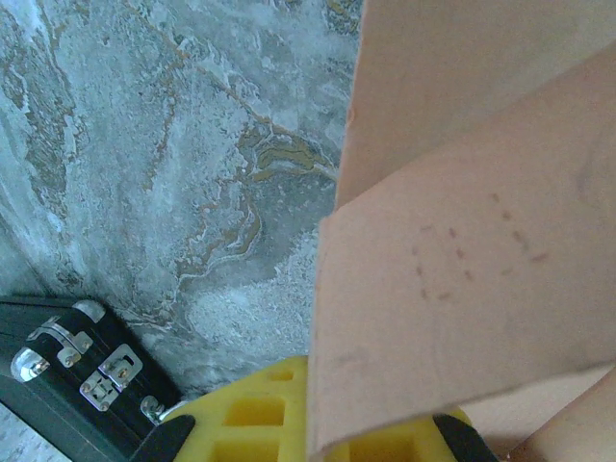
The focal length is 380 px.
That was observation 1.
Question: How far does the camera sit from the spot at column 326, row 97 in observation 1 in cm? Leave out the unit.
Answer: 10.9

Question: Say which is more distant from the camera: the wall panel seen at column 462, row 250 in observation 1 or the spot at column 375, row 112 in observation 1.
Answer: spot at column 375, row 112 in observation 1

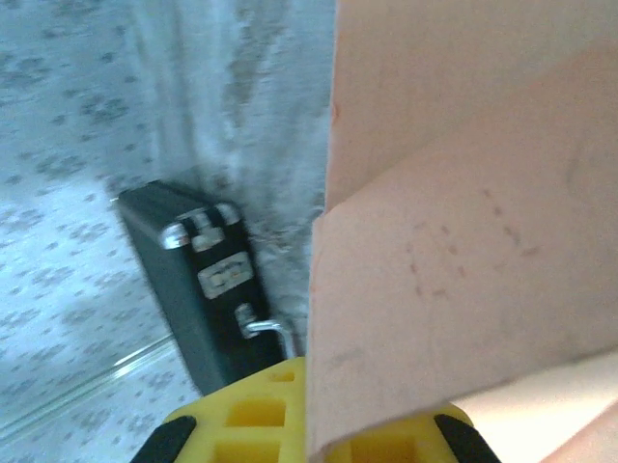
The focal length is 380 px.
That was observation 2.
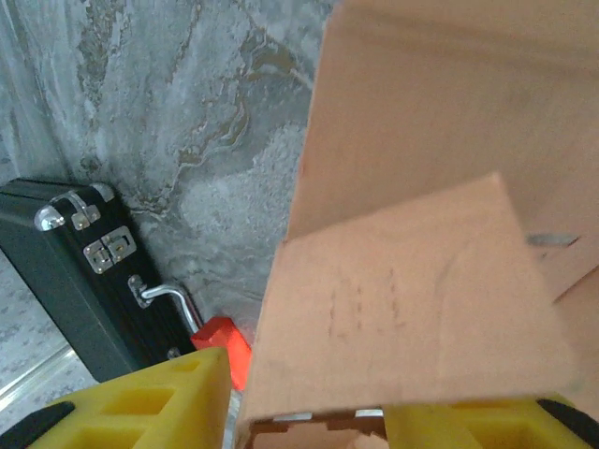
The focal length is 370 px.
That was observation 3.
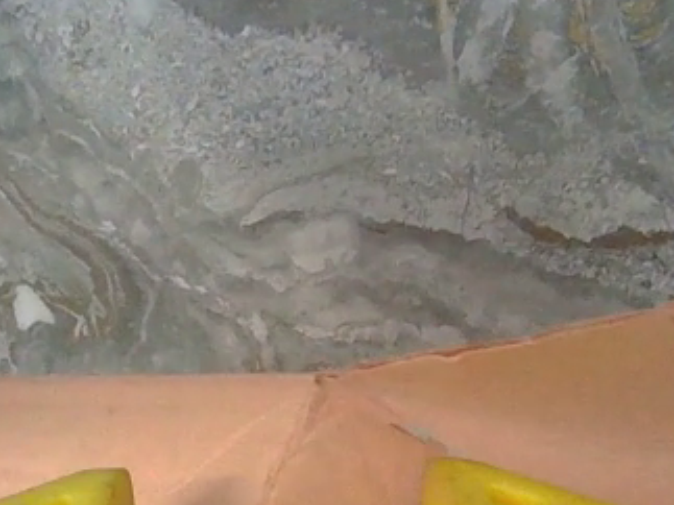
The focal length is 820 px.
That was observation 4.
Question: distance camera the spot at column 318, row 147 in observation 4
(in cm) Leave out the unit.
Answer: 22.8

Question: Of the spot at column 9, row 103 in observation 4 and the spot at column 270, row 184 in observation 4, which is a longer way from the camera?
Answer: spot at column 9, row 103 in observation 4

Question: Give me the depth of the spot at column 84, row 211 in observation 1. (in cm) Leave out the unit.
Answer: 21.0

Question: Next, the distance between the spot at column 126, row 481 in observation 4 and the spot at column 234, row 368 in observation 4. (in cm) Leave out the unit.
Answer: 17.2

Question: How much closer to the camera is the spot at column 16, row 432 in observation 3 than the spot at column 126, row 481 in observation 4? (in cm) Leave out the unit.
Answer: 3.3

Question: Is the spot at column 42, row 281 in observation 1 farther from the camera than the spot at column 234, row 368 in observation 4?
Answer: Yep

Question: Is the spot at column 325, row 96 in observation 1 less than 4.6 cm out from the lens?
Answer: Nope

